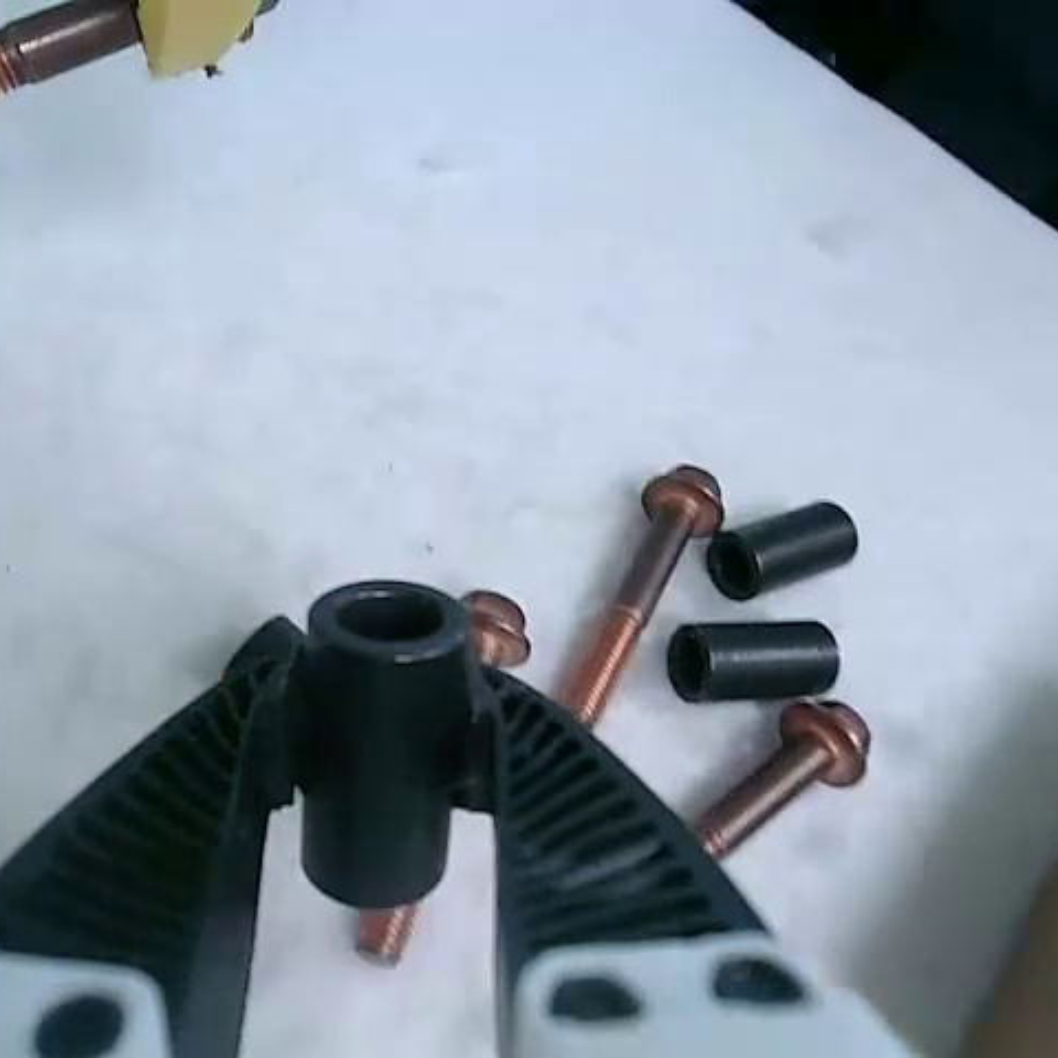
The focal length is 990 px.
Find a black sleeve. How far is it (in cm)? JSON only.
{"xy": [382, 761], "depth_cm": 11.9}
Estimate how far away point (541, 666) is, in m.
0.227
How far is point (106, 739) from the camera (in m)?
0.194
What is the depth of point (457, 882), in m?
0.197
